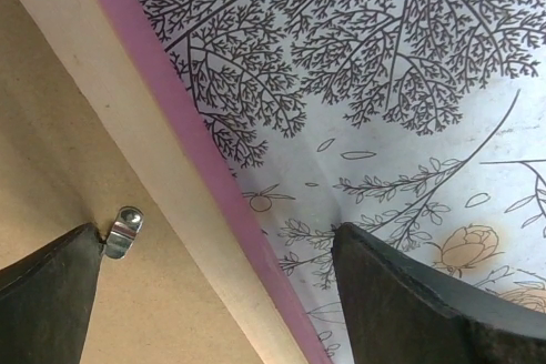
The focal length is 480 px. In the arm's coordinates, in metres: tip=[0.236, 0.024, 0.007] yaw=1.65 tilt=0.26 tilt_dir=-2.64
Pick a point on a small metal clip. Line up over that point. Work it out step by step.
Small metal clip: at (129, 219)
Where the gripper would land: (215, 234)
Gap right in the image ≈ -0.027 m
Gap up in the image ≈ 0.006 m
Image right, in the arm's axes = (cos(yaw), sin(yaw)) = (cos(1.65), sin(1.65)) = (-0.079, 0.997)
Image up, in the arm's axes = (-sin(yaw), cos(yaw)) = (-0.997, -0.079)
Move = gap right × image right + gap up × image up = -0.027 × (-0.079, 0.997) + 0.006 × (-0.997, -0.079) = (-0.004, -0.027) m
Goal = tip + move = (0.236, 0.024) + (-0.004, -0.027) = (0.232, -0.003) m
Distance to move = √((-0.004)² + (-0.027)²) = 0.027 m
Lined up before the move (within 0.02 m)? 0.027 ≥ 0.02, so no
